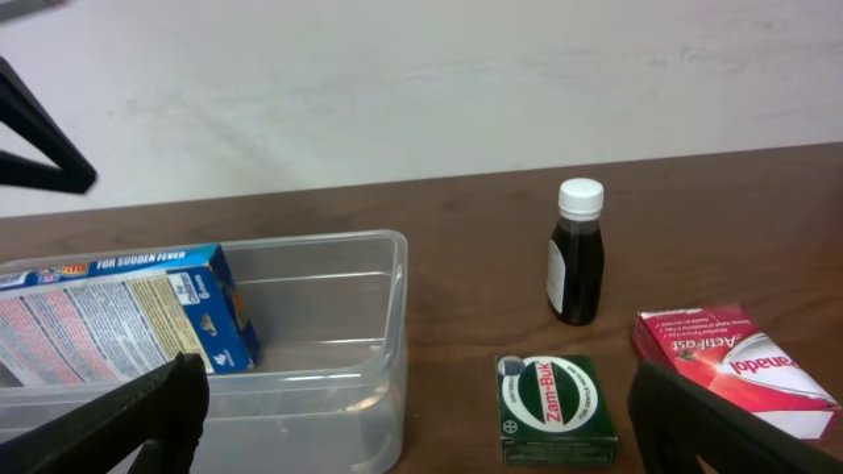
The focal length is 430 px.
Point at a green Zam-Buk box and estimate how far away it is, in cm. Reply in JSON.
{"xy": [557, 429], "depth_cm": 23.7}
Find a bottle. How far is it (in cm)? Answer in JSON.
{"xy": [574, 261], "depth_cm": 31.0}
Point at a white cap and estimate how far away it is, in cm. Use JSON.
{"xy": [581, 190], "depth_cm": 28.9}
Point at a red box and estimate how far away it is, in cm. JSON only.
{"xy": [706, 341], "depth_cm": 26.7}
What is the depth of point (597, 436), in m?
0.232
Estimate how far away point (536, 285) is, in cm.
38.9
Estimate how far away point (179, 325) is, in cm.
29.2
